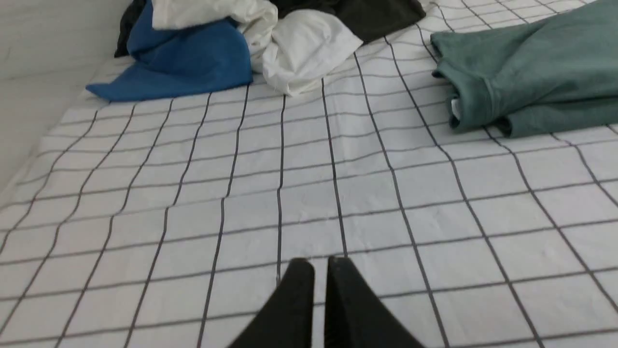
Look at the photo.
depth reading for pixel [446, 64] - 45.0 cm
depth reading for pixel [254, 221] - 34.4 cm
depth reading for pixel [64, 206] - 39.9 cm
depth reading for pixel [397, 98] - 46.9 cm
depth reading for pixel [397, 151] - 39.0 cm
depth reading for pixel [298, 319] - 8.3 cm
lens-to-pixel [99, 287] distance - 31.4 cm
